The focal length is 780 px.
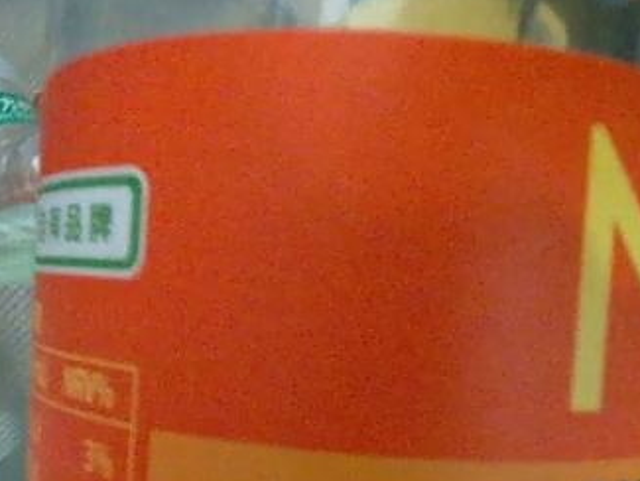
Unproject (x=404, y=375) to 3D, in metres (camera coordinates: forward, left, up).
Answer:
(0.046, -0.005, -0.008)

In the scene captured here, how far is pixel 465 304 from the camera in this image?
1.80 inches

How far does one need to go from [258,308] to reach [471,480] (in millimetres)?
16

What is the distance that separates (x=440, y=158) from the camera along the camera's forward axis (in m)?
0.05

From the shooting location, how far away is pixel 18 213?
20.7cm

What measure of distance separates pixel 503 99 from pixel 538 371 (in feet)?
0.05

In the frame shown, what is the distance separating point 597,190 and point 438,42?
1.3 cm

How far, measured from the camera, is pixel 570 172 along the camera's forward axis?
1.87 inches

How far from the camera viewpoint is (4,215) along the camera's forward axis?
20.5 cm

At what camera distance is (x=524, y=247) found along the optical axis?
0.153ft

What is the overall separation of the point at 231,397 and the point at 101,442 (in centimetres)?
1.1

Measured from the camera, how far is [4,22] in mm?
411

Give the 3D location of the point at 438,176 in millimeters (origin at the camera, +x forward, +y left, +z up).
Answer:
(46, -7, 4)

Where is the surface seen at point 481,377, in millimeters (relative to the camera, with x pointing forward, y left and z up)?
(46, -10, -8)

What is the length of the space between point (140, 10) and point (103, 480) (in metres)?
0.03

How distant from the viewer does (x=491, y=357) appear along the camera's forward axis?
4.6 cm

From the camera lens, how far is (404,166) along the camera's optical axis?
4.6cm

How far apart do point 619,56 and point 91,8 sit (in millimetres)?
38
